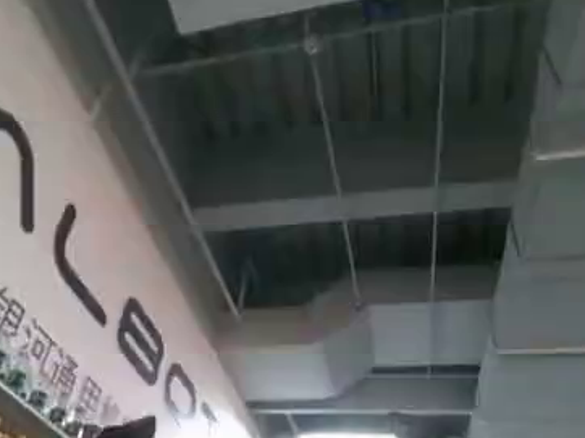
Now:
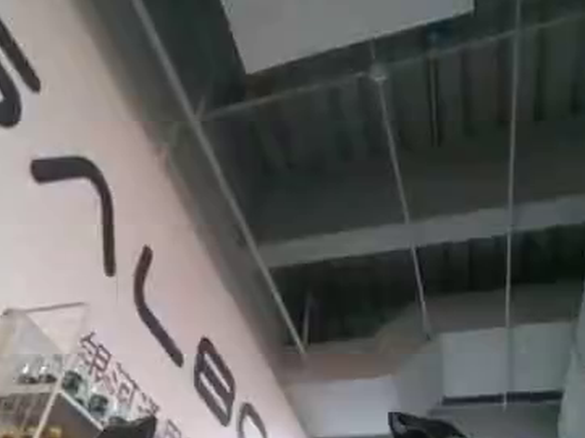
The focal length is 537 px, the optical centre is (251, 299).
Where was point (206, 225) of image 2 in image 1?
[138, 187]
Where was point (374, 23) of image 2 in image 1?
out of view
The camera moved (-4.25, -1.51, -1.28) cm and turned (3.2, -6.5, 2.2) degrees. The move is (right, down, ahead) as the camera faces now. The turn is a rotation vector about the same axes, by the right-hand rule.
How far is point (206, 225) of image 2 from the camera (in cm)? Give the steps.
Match in image 1: (138, 187)
Lens distortion: small
With the camera's turn undone = (138, 187) rotated by (-3.2, 6.5, -2.2) degrees = (198, 223)
Disparity in x = 198 - 206 = -8 px, too small to triangulate
Depth ≈ 296.2 cm
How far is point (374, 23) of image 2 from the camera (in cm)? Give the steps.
Match in image 1: out of view, so can't triangulate
Depth ≈ 205.5 cm
